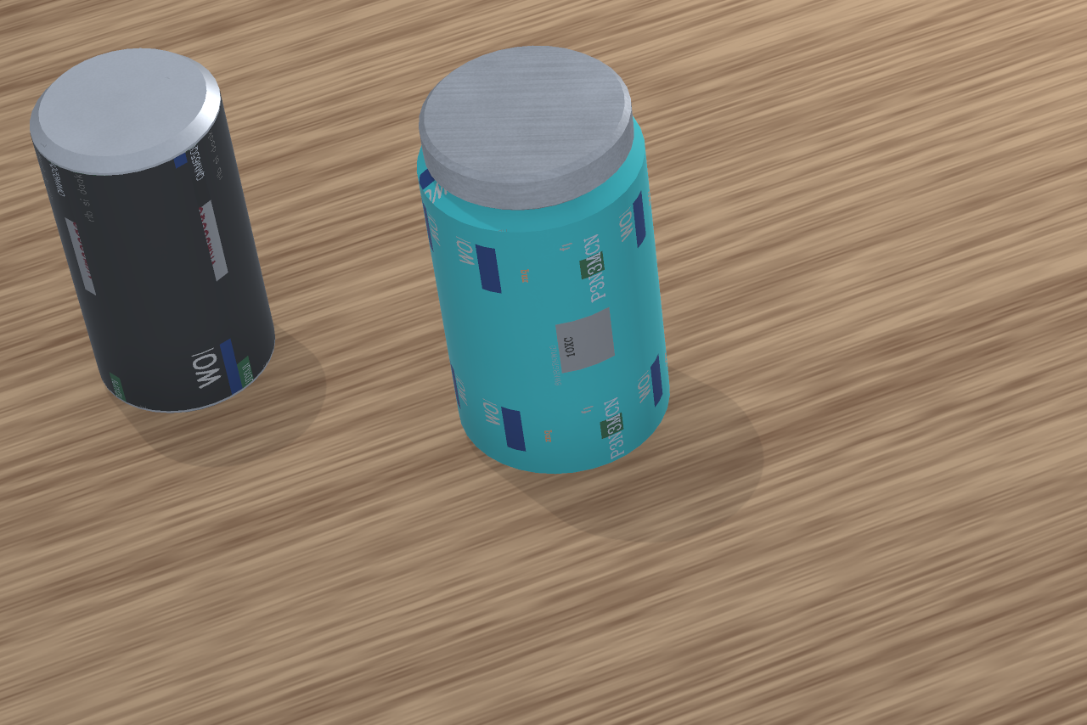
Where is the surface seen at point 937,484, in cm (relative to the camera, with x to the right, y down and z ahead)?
(13.4, 4.2, 100.8)

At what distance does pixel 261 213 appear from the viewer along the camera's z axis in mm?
1147

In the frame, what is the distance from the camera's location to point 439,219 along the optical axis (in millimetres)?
961

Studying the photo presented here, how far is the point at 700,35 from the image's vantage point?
119.9 centimetres

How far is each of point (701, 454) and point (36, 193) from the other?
12.12 inches

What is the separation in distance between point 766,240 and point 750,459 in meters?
0.113

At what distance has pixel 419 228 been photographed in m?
1.131

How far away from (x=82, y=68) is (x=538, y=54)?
0.165 meters

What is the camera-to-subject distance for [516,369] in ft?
3.246

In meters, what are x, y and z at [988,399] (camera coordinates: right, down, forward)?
(0.156, 0.013, 1.035)

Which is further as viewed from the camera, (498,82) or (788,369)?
(788,369)

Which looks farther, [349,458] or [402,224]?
[402,224]

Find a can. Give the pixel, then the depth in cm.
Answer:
(154, 228), 100.6 cm

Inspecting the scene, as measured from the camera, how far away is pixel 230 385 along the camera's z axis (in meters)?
1.065

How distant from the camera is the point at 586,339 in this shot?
3.217 feet

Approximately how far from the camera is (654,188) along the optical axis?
113.4 cm

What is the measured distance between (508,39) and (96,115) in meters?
0.252
